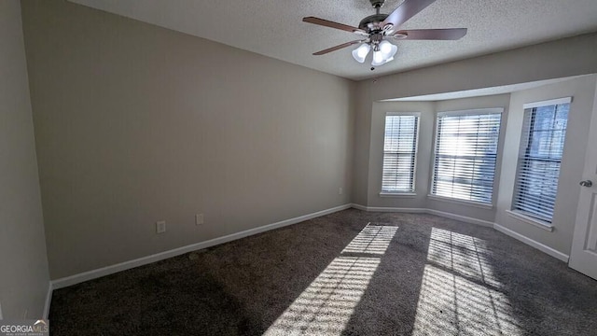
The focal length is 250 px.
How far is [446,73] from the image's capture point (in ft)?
11.6

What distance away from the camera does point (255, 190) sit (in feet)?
11.1

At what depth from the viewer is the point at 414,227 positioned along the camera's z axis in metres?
3.82

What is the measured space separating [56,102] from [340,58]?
3.04m

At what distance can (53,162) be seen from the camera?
2.04 meters

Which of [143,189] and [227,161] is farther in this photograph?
[227,161]

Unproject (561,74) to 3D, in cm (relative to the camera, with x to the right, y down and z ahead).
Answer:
(287, -103, 269)

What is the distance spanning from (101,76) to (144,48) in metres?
0.48

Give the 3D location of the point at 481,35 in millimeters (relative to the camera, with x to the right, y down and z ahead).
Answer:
(1931, -1390, 2592)

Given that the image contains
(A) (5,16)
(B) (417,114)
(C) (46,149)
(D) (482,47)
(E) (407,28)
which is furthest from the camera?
(B) (417,114)

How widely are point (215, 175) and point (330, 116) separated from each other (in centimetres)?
227

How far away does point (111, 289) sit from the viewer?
2131 millimetres

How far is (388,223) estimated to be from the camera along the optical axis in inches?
157

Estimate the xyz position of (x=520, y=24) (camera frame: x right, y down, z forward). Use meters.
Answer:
(2.11, -1.36, 2.34)

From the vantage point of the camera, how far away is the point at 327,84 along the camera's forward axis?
13.6 feet

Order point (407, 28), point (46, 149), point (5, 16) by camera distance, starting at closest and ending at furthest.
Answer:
1. point (5, 16)
2. point (46, 149)
3. point (407, 28)

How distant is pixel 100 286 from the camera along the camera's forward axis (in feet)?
7.14

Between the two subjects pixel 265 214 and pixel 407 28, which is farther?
pixel 265 214

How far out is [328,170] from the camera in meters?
4.39

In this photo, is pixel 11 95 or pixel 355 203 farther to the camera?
pixel 355 203

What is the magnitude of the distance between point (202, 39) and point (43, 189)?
80.3 inches

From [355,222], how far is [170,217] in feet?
8.91

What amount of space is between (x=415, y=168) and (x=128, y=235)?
446cm
